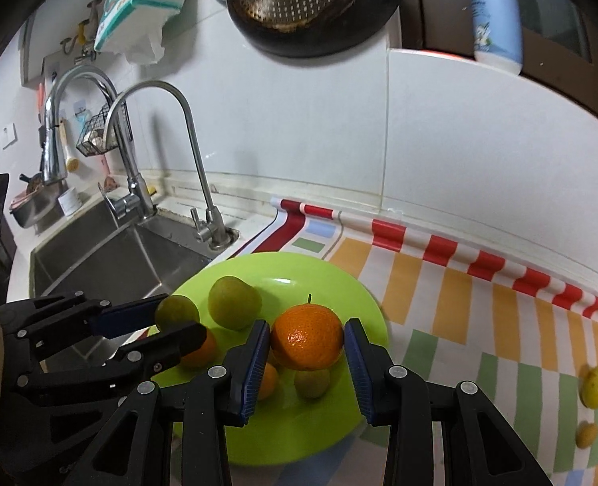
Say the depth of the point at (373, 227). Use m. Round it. The depth is 0.30 m.
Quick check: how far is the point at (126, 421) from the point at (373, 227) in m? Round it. About 0.30 m.
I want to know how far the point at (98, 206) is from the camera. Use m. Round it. 0.66 m from the camera.
